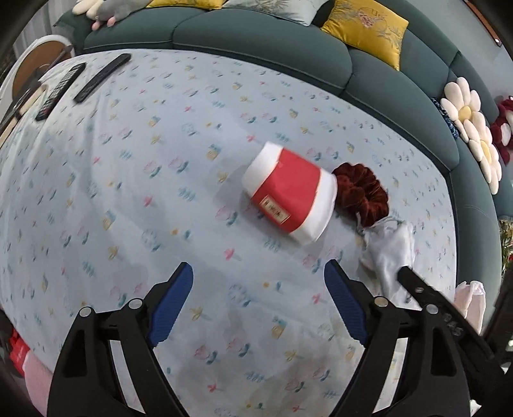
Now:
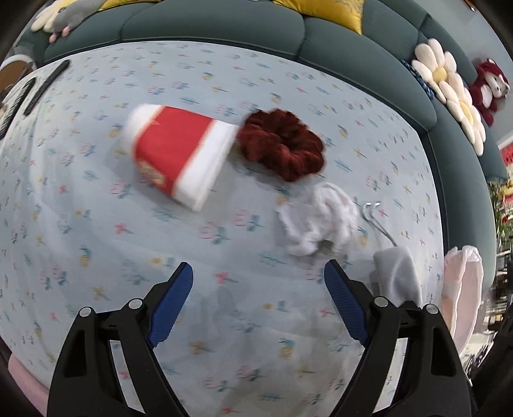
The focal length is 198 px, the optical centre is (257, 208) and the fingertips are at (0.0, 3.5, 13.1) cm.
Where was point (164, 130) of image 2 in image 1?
[286, 173]
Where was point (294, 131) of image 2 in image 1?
[371, 185]
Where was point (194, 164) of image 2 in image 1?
[313, 208]
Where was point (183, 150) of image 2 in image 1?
[304, 195]
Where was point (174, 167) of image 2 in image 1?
[299, 210]
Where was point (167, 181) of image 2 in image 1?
[288, 219]
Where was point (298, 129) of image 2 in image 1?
[374, 184]
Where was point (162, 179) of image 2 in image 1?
[286, 217]
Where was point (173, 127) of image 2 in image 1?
[293, 172]
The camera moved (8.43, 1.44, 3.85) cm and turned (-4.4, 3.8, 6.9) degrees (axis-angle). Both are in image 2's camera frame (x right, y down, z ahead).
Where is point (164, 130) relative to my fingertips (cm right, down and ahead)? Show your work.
Same point in image 1: (286, 173)
Lens distortion: too large to triangulate
Estimated depth ≈ 13.5 cm
Right of the camera ≈ -7.3 cm
Down from the camera ≈ -6.1 cm
From the fingertips = (right, down, depth) - fingertips = (-7.3, -6.1, 13.5) - (0.0, 3.5, 13.1) = (-7.3, -9.6, 0.4) cm
Would closing now pinch that exact spot? no
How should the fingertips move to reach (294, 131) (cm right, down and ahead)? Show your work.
Same point in image 1: (371, 185)
Lens distortion: too large to triangulate
Estimated depth ≈ 18.1 cm
Right of the camera ≈ 3.6 cm
Down from the camera ≈ -7.5 cm
From the fingertips = (right, down, depth) - fingertips = (3.6, -7.5, 18.1) - (0.0, 3.5, 13.1) = (3.6, -11.0, 5.0) cm
Would closing now pinch that exact spot? no
